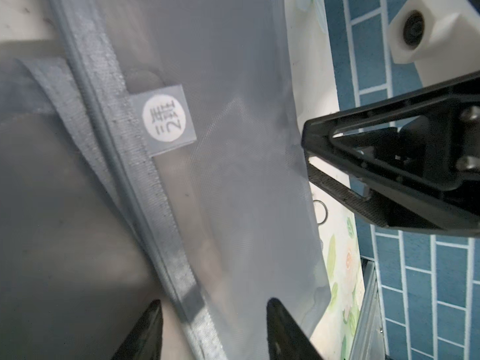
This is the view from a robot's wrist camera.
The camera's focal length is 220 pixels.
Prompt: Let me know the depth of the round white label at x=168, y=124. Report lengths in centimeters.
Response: 10.0cm

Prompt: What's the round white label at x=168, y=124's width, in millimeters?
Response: 20mm

